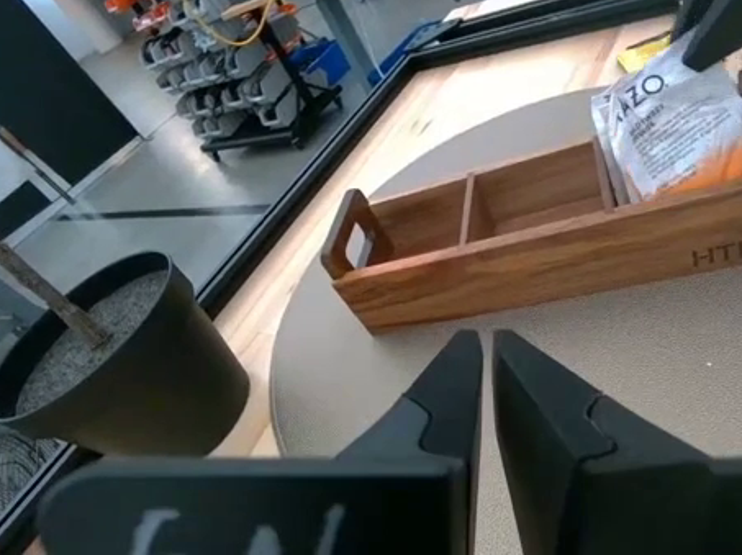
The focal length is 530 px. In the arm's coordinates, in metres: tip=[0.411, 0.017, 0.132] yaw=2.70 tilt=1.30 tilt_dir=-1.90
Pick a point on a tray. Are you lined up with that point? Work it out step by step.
Tray: at (567, 246)
Where the gripper would land, going straight down: below the image
Offset right in the image ≈ 0.025 m
Offset up in the image ≈ 0.143 m
Image right, in the arm's axes = (cos(yaw), sin(yaw)) = (cos(2.70), sin(2.70)) = (-0.904, 0.427)
Image up, in the arm's axes = (-sin(yaw), cos(yaw)) = (-0.427, -0.904)
Move = offset right · image right + offset up · image up = 0.025 · (-0.904, 0.427) + 0.143 · (-0.427, -0.904) = (-0.084, -0.119) m
Goal = tip + move = (0.411, 0.017) + (-0.084, -0.119) = (0.327, -0.102) m
Length of the move = √((-0.084)² + (-0.119)²) = 0.146 m
Lined up (within 0.02 m)? 0.146 ≥ 0.02, so no
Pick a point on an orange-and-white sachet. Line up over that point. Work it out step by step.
Orange-and-white sachet: at (680, 121)
Where the gripper would land, going straight down: below the image
Offset right in the image ≈ 0.087 m
Offset up in the image ≈ 0.151 m
Image right, in the arm's axes = (cos(yaw), sin(yaw)) = (cos(2.70), sin(2.70)) = (-0.904, 0.427)
Image up, in the arm's axes = (-sin(yaw), cos(yaw)) = (-0.427, -0.904)
Move = offset right · image right + offset up · image up = 0.087 · (-0.904, 0.427) + 0.151 · (-0.427, -0.904) = (-0.143, -0.099) m
Goal = tip + move = (0.411, 0.017) + (-0.143, -0.099) = (0.268, -0.082) m
Length of the move = √((-0.143)² + (-0.099)²) = 0.174 m
Lined up before moving (within 0.02 m)? 0.174 ≥ 0.02, so no
